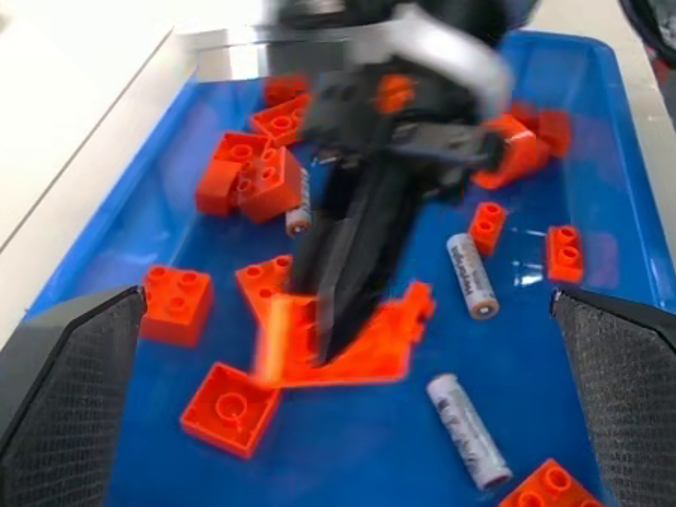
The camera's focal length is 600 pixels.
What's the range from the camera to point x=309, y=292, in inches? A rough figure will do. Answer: 8 inches.
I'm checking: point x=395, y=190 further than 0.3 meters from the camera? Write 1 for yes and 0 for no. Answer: 0
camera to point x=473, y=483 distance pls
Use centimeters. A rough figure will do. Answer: 23 centimeters.
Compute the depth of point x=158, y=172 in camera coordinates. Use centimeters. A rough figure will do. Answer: 28 centimeters.
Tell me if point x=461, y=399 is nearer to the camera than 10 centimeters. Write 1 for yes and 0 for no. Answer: 0
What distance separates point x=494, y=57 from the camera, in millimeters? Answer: 188 millimeters.
